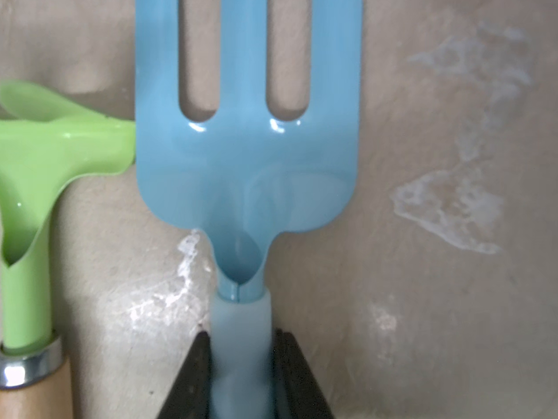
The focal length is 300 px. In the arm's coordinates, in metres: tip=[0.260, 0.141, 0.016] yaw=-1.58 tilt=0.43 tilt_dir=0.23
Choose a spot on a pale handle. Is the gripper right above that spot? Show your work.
Pale handle: at (240, 388)
Spot straight below the gripper: (246, 358)
Error right in the image ≈ 0.000 m
Error up in the image ≈ 0.001 m
Image right, in the arm's axes = (cos(yaw), sin(yaw)) = (cos(-1.58), sin(-1.58)) = (-0.009, -1.000)
Image up, in the arm's axes = (-sin(yaw), cos(yaw)) = (1.000, -0.009)
Move = error right × image right + error up × image up = 0.000 × (-0.009, -1.000) + 0.001 × (1.000, -0.009) = (0.001, 0.000) m
Target = tip + move = (0.260, 0.141) + (0.001, 0.000) = (0.261, 0.141) m
Length of the move = √(0.001² + 0.000²) = 0.001 m
Lined up (within 0.02 m)? 0.001 < 0.02, so yes
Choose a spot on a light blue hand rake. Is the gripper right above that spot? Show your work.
Light blue hand rake: at (247, 163)
Spot straight below the gripper: (246, 358)
Error right in the image ≈ -0.001 m
Error up in the image ≈ 0.058 m
Image right, in the arm's axes = (cos(yaw), sin(yaw)) = (cos(-1.58), sin(-1.58)) = (-0.009, -1.000)
Image up, in the arm's axes = (-sin(yaw), cos(yaw)) = (1.000, -0.009)
Move = error right × image right + error up × image up = -0.001 × (-0.009, -1.000) + 0.058 × (1.000, -0.009) = (0.058, 0.000) m
Target = tip + move = (0.260, 0.141) + (0.058, 0.000) = (0.318, 0.141) m
Length of the move = √(0.058² + 0.000²) = 0.058 m
Lined up (within 0.02 m)? 0.058 ≥ 0.02, so no
